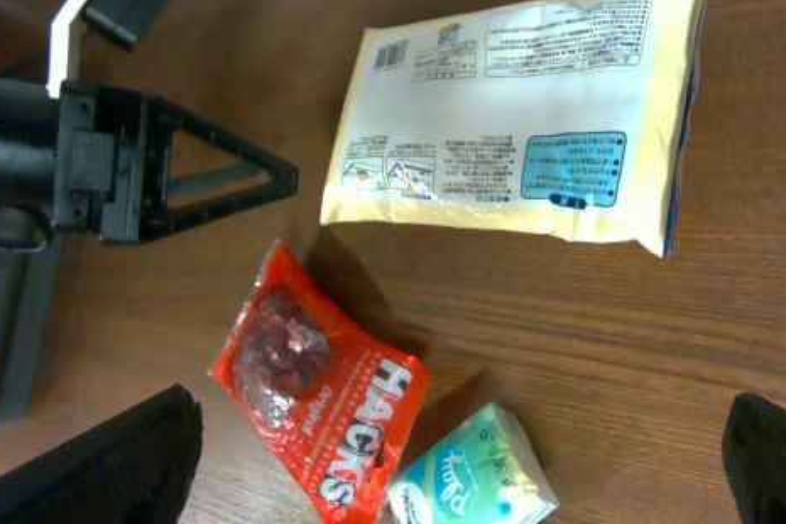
### If the gripper slid straight sideways into the red packet at <327, 389>, which side of the red packet at <327, 389>, as the camera sees it, would take the hit, right or left?
Right

### In image coordinates where x increases rightward, what sign, negative or positive, does the horizontal displacement from the yellow packet at <511, 132> to the red packet at <327, 389> have?
Negative

### Measuring each object's horizontal distance from the right edge of the image, which is farther, the barcode label at <391, 53> or the yellow packet at <511, 132>?
The barcode label

